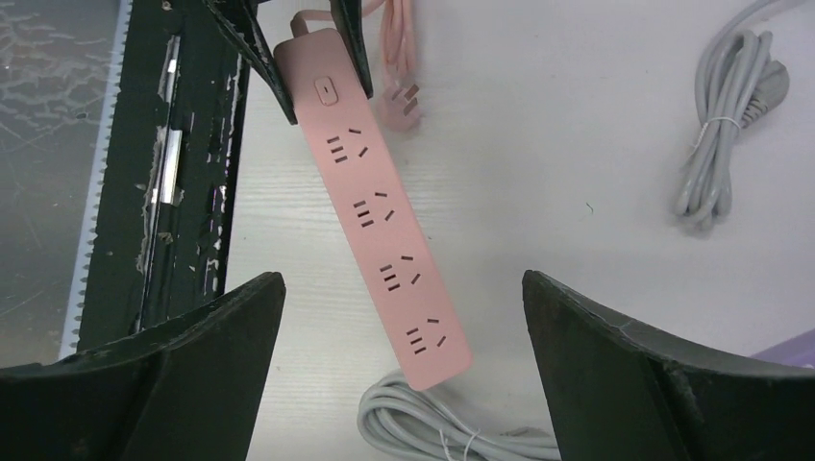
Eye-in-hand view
Sideways distance, fingertips to the pink power strip @ x=332, y=109, in inches? Return JSON. Positive means left.
Answer:
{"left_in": 1.7}
In the left-right direction, how far is the purple power strip @ x=793, y=352 from the fingers, in inches? Return JSON. Positive means left.
Answer:
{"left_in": -11.2}
How much further along its pointing direction must the tool tip go to reach the level of the pink power strip @ x=332, y=109, in inches? Return JSON.
Answer:
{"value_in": 5.3}
Could you estimate how far the purple power strip @ x=793, y=352 is from the camera, in inches? Return JSON.
Answer:
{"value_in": 11.9}
